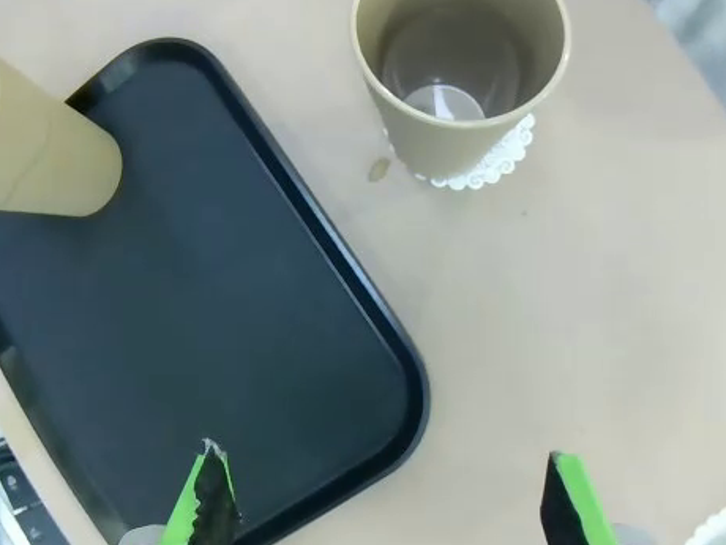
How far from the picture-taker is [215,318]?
0.366m

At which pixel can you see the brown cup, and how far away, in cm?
(458,52), 30.8 cm

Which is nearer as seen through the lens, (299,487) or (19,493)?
(299,487)

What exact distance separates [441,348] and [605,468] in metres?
0.140

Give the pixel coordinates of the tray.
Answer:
(202, 311)

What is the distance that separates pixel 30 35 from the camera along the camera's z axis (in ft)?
1.283

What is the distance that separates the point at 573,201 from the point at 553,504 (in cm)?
26.7

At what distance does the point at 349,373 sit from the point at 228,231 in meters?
0.121

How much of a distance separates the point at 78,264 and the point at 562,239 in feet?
1.089

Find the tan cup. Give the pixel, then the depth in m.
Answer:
(3, 136), 0.230 m

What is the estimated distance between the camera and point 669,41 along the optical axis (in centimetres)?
35.1

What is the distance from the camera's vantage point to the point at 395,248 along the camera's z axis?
36.1 cm

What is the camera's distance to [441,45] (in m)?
0.301

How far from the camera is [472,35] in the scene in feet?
0.930

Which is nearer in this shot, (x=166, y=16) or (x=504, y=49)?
(x=504, y=49)

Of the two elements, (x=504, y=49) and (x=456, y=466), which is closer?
(x=504, y=49)

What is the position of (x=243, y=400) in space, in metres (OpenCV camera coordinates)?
(-0.078, 0.083, 0.363)

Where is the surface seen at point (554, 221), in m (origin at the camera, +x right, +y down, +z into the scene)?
(0.122, -0.033, 0.353)

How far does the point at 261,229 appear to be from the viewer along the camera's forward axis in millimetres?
365

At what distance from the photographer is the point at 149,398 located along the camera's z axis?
0.368 m
